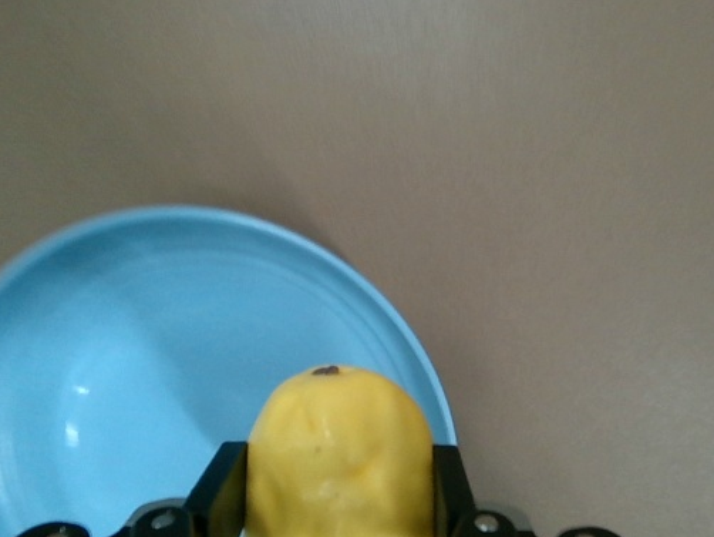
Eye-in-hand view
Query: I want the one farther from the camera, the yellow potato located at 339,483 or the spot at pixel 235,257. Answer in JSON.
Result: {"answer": "spot at pixel 235,257"}
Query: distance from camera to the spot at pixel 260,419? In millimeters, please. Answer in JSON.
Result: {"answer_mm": 153}
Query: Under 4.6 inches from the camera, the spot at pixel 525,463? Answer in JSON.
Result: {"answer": false}
